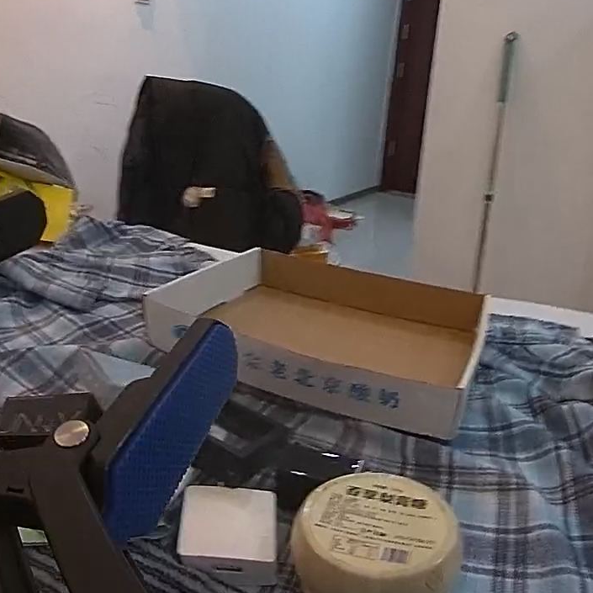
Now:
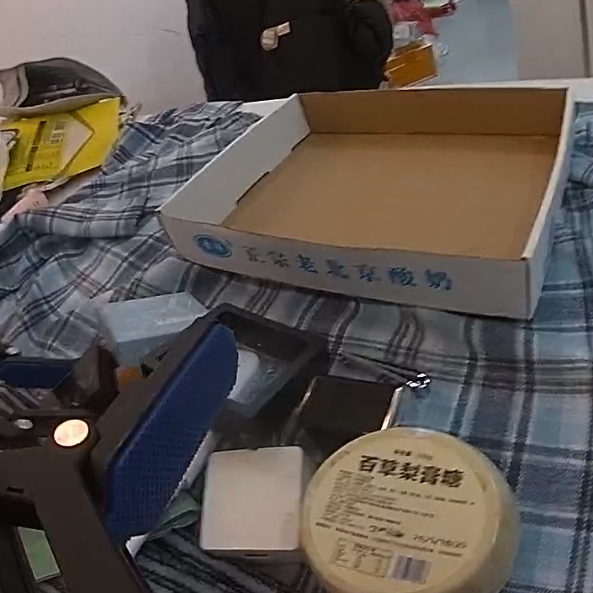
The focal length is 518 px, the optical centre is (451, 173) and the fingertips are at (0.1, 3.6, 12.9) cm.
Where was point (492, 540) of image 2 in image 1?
[452, 542]
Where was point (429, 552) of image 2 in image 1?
[407, 545]
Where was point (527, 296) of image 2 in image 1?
[454, 421]
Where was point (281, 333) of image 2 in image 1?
[247, 415]
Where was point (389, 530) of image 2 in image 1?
[375, 531]
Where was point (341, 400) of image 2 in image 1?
[311, 461]
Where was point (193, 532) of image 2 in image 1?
[170, 544]
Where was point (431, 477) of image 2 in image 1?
[403, 502]
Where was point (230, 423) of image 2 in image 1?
[209, 463]
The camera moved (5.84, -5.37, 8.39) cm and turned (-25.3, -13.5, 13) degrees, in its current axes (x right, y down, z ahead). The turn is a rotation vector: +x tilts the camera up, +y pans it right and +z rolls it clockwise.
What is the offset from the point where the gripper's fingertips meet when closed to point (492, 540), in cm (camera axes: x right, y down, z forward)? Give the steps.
Same point in image 1: (452, 542)
Lens distortion: noticeable, but triangulation still works here
Without the rotation = (452, 542) rotated by (25.3, 13.5, -13) degrees = (615, 254)
Shift in y = 254 - 540 = -286 px
Pixels from centre = 254 - 173 = 81 px
Depth = (focal length × move down - pixels from centre × move ahead) / shift = (518 × (-5.37) - 81 × 8.39) / (-286) = (-2781.66 - 679.59) / (-286) = -3461.25 / (-286) = 12.1 cm
Right of the camera ≈ 1.2 cm
Down from the camera ≈ 10.5 cm
From the fingertips = (right, down, depth) - fingertips = (1.2, 10.5, 12.1) - (0.1, 3.6, 12.9) = (1.1, 6.9, -0.8) cm
Between the fingers? no
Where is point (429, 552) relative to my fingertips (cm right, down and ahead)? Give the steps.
Same point in image 1: (407, 545)
Lens distortion: noticeable, but triangulation still works here
Without the rotation = (407, 545) rotated by (25.3, 13.5, -13) degrees = (576, 261)
Shift in y = 261 - 552 = -291 px
Pixels from centre = 261 - 173 = 88 px
Depth = (focal length × move down - pixels from centre × move ahead) / shift = (518 × (-5.37) - 88 × 8.39) / (-291) = (-2781.66 - 738.32) / (-291) = -3519.98 / (-291) = 12.1 cm
Right of the camera ≈ -0.6 cm
Down from the camera ≈ 11.0 cm
From the fingertips = (right, down, depth) - fingertips = (-0.6, 11.0, 12.1) - (0.1, 3.6, 12.9) = (-0.7, 7.4, -0.8) cm
Between the fingers? no
